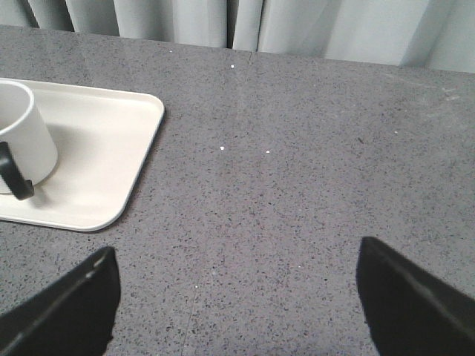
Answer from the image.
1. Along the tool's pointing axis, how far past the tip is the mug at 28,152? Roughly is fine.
10 in
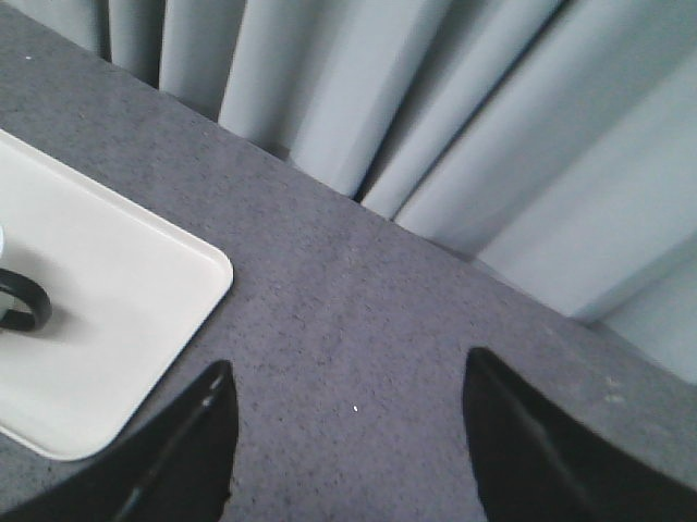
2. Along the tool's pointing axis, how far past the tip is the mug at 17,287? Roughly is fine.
9 in
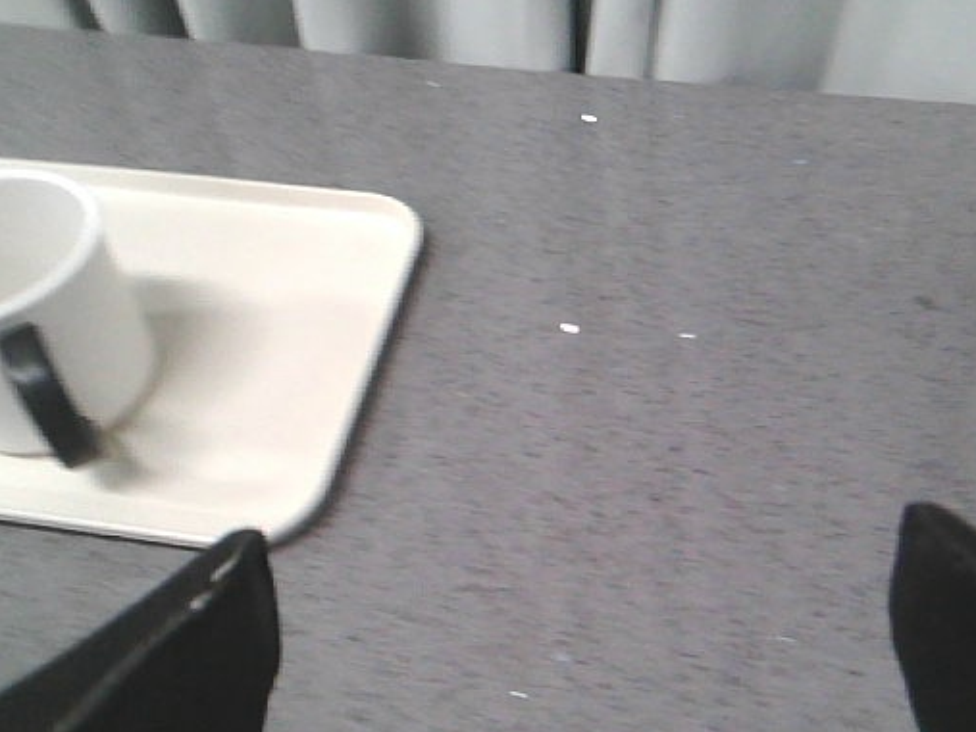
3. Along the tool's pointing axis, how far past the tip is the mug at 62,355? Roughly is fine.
10 in
